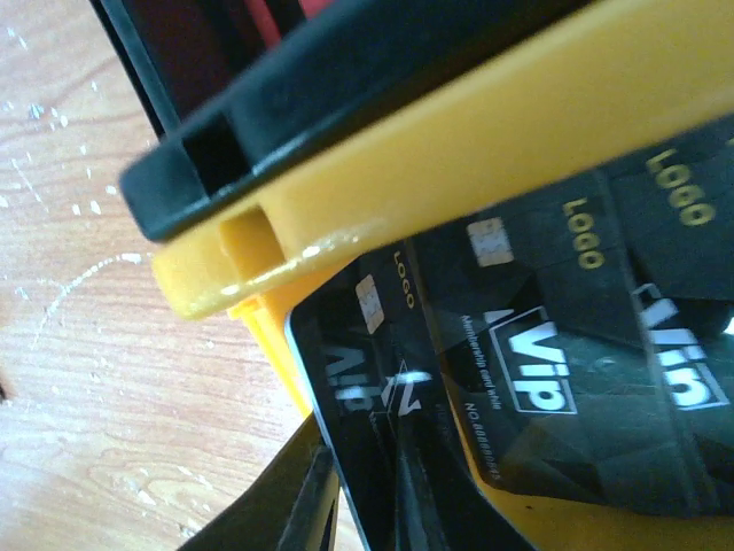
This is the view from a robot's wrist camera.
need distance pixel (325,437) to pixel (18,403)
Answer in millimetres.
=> 279 millimetres
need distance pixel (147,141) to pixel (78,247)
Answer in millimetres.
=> 69 millimetres
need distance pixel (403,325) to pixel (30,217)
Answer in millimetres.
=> 187 millimetres
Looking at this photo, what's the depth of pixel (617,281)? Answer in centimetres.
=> 9.4 centimetres
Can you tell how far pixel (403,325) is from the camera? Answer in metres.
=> 0.106 metres
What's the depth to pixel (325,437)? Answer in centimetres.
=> 7.4 centimetres
